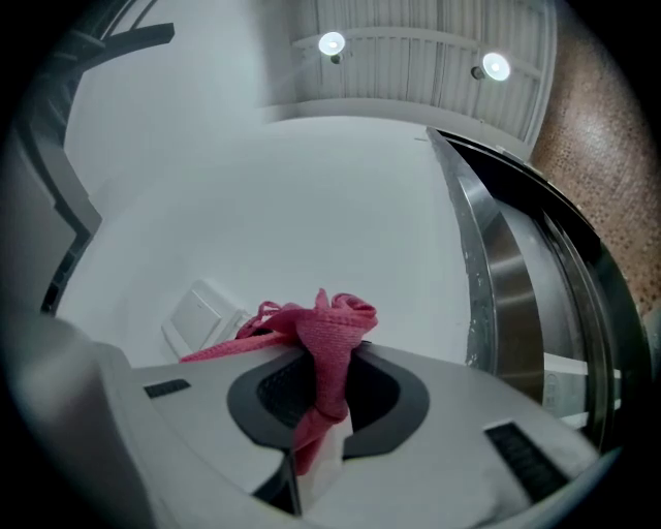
The red cloth — depth? It may not be in the frame, in which case answer "absent".
Answer: 80 millimeters
I need the actual distance from pixel (403, 310) to pixel (345, 334), not the on-screen one.
Answer: 83 millimeters
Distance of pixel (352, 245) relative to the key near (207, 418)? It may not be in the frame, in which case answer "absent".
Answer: absent
